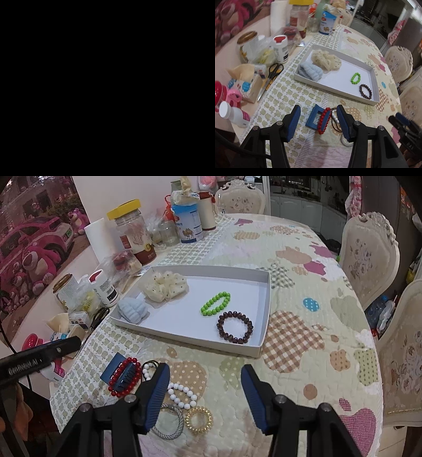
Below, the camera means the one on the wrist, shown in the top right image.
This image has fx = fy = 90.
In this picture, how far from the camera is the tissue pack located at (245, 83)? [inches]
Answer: Approx. 7.5 in
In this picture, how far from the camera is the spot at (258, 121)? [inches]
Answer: Approx. 7.3 in
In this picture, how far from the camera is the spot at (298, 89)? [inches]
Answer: Approx. 10.7 in
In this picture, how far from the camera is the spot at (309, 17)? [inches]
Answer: Approx. 18.4 in
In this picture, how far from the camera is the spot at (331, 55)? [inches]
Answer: Approx. 14.0 in
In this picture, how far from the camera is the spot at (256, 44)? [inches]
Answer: Approx. 8.3 in
